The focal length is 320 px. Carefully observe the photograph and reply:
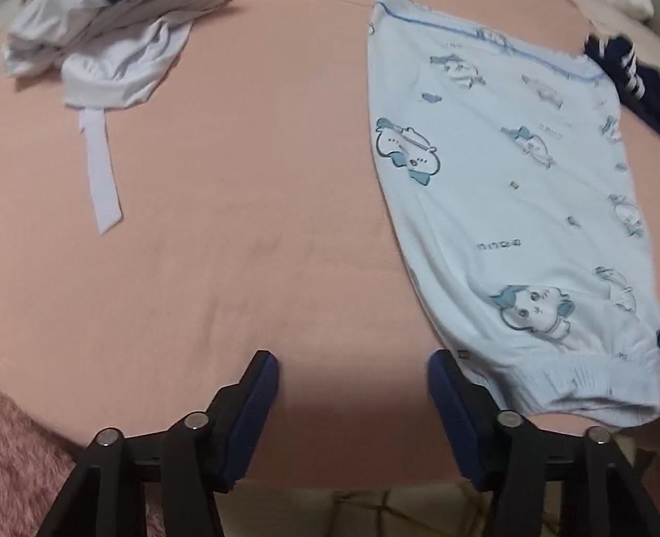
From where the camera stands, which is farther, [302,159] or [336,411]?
[302,159]

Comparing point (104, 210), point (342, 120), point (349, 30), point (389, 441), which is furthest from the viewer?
point (349, 30)

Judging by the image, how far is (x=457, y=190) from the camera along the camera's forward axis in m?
0.15

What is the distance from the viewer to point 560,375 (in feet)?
0.36

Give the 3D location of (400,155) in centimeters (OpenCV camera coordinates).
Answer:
(3.6, -5.8, 15.6)

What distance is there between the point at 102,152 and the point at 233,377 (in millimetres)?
158

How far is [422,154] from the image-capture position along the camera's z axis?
0.16 m

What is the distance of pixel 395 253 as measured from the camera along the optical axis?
142 millimetres

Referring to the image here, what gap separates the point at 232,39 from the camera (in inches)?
7.91

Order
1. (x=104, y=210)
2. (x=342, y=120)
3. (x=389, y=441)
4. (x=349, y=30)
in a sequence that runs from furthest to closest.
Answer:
1. (x=349, y=30)
2. (x=342, y=120)
3. (x=104, y=210)
4. (x=389, y=441)

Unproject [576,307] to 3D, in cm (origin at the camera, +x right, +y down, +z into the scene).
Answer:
(12.1, 1.9, 12.4)

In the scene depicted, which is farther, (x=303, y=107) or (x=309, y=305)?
(x=303, y=107)

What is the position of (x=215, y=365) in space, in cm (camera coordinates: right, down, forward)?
(-4.7, 3.9, 12.1)

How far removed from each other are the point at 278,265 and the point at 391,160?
0.255 ft

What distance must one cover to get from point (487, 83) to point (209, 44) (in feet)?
0.71

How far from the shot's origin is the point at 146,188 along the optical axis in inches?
5.81

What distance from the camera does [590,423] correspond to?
11.4cm

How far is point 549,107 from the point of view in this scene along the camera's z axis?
19.0 cm

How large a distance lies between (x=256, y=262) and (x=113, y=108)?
0.17 meters

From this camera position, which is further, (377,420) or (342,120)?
(342,120)

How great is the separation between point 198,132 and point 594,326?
23.9 centimetres

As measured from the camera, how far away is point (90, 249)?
0.13 m
